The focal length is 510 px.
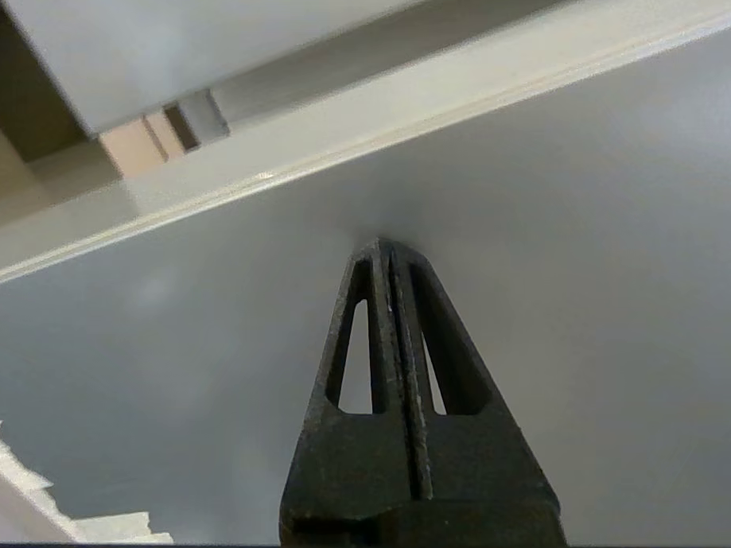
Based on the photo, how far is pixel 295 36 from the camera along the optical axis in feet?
0.721

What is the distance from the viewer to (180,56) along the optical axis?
24.1cm

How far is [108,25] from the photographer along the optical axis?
24.0 centimetres

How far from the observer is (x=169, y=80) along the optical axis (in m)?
0.250

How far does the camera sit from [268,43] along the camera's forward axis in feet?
0.739

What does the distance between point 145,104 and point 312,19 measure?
10.5cm

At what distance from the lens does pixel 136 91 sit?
0.258 meters

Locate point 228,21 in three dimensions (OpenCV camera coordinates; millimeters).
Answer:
(-61, -112, 225)

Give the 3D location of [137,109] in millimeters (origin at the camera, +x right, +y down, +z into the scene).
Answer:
(-120, -86, 264)

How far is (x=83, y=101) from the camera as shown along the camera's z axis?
268 mm

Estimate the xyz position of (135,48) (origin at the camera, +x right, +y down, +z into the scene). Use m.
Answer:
(-0.111, -0.109, 0.243)

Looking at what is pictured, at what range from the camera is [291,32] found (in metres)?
0.220

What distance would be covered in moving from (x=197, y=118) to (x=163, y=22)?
0.098m

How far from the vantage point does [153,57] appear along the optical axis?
24.5cm
